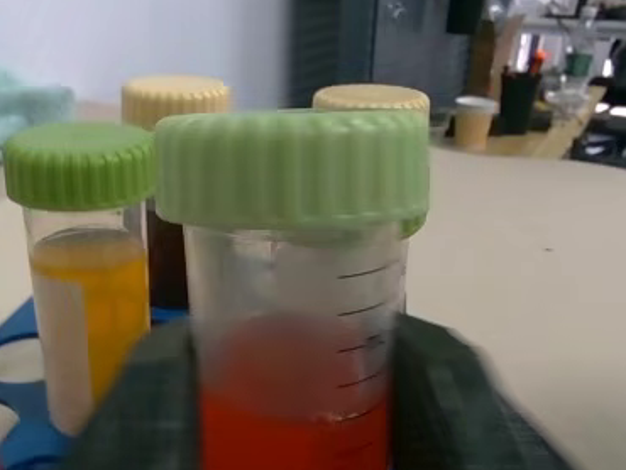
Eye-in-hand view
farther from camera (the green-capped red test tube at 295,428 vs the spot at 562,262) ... The spot at 562,262.
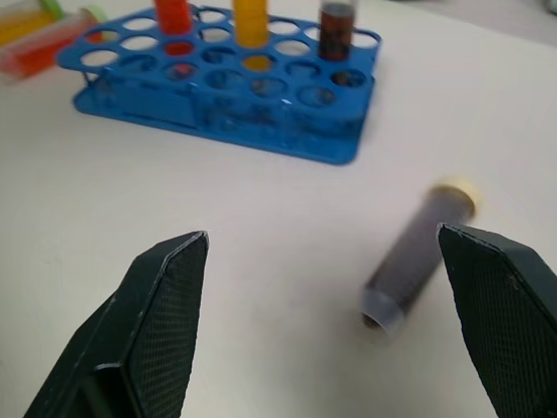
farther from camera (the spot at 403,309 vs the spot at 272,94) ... The spot at 272,94.
